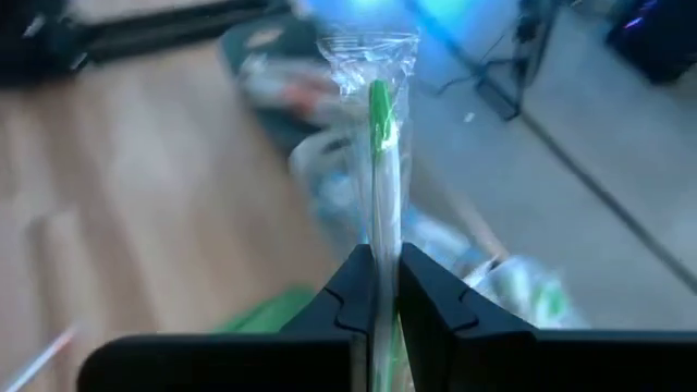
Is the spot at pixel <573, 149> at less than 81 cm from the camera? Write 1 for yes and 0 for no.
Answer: 0
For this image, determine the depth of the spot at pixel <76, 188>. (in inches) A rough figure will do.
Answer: 15 in
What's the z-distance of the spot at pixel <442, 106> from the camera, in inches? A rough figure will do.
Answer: 71 in
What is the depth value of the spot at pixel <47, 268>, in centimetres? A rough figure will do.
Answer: 34 cm
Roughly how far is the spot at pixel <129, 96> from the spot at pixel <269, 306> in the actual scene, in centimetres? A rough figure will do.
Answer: 35 cm
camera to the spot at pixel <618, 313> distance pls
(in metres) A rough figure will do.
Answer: 1.35 m
